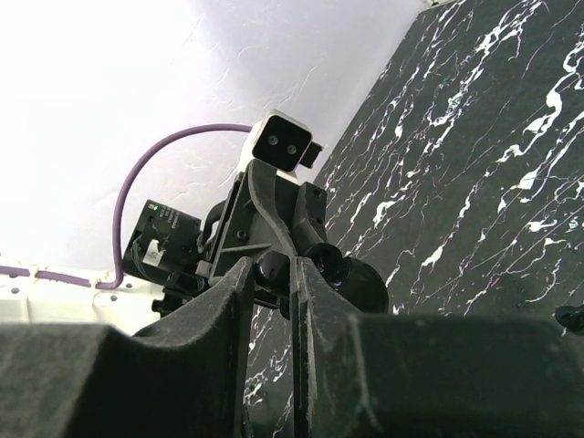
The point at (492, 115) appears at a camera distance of 39 centimetres.
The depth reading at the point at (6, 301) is 33 centimetres.
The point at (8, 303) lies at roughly 33 centimetres from the camera.
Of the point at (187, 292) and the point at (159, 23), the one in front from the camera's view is the point at (187, 292).
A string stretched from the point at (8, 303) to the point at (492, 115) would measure 52 centimetres.
